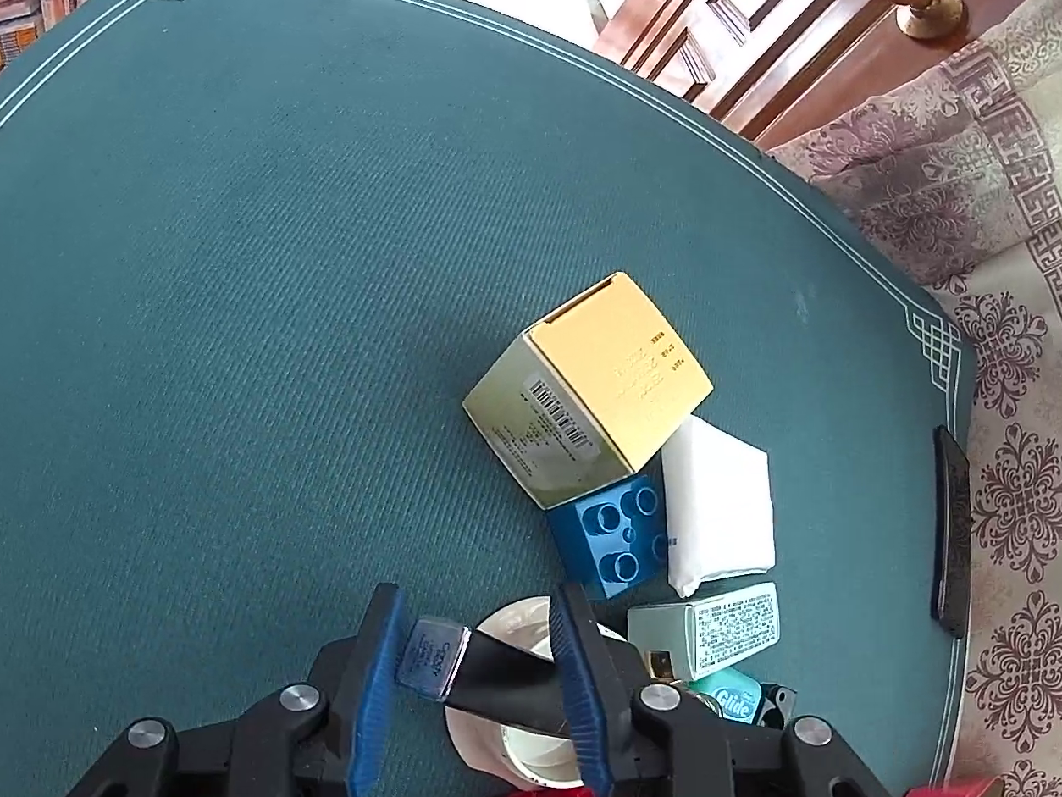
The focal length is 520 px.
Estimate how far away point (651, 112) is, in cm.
25.8
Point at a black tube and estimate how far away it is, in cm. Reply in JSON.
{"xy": [508, 684], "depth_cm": 10.3}
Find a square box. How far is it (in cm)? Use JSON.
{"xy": [593, 392], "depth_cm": 12.1}
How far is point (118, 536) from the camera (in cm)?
12.2
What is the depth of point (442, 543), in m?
0.154
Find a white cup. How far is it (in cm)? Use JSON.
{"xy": [525, 748], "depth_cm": 12.6}
